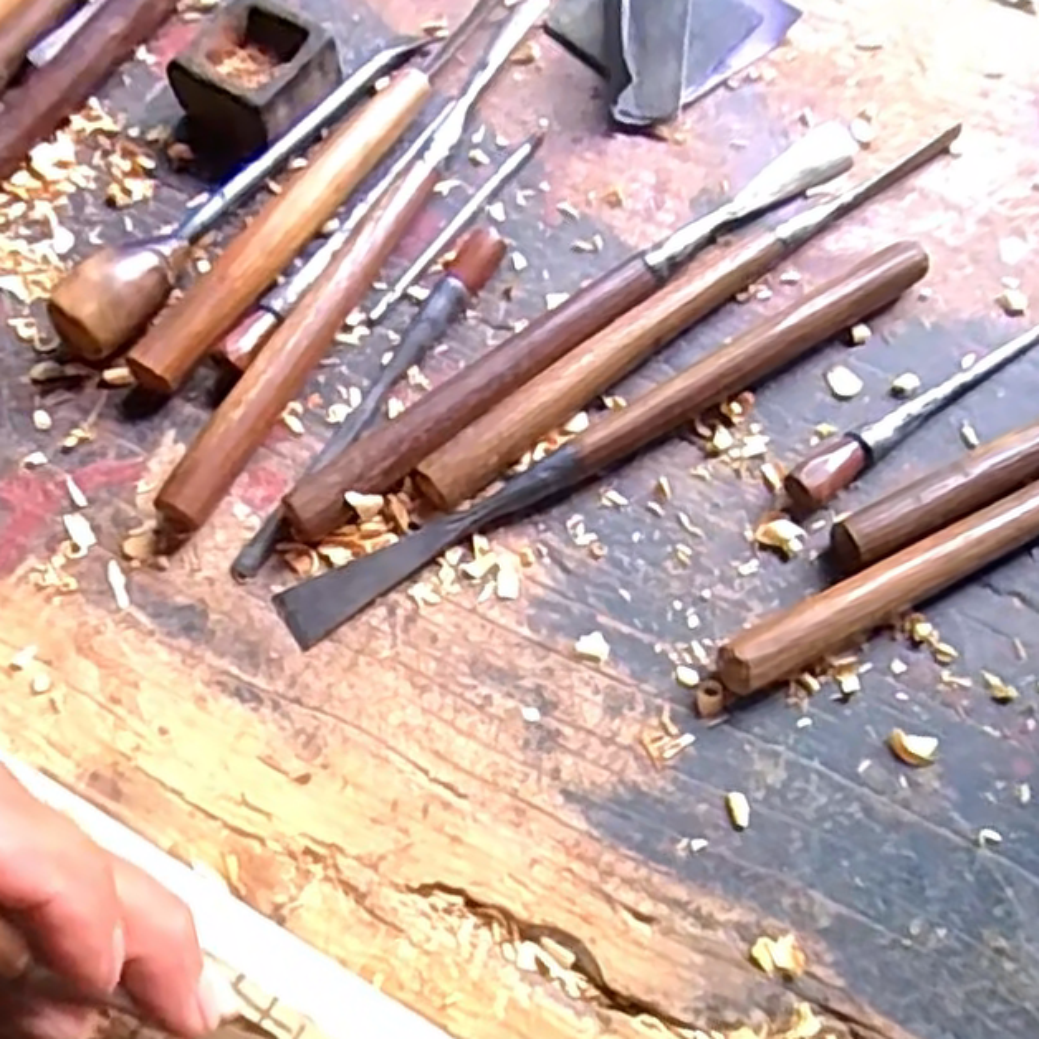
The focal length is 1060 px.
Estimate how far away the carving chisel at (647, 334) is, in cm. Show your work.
Edges: (429, 505), (951, 127)
Physical size across the view ≈ 23.1 cm
Size in the image = √((951 - 429)² + (505 - 127)²) = 644 px
Depth = focal length × physical size / size in the image = 1060 × 23.1 / 644 = 38.0 cm
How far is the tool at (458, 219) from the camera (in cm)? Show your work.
Edges: (543, 131), (368, 323)
Physical size across the view ≈ 9.8 cm
Size in the image = √((543 - 368)² + (323 - 131)²) = 260 px
Depth = focal length × physical size / size in the image = 1060 × 9.8 / 260 = 40.0 cm
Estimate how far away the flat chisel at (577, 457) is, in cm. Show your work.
Edges: (286, 625), (921, 252)
Physical size across the view ≈ 24.9 cm
Size in the image = √((921 - 286)² + (625 - 252)²) = 736 px
Depth = focal length × physical size / size in the image = 1060 × 24.9 / 736 = 35.9 cm
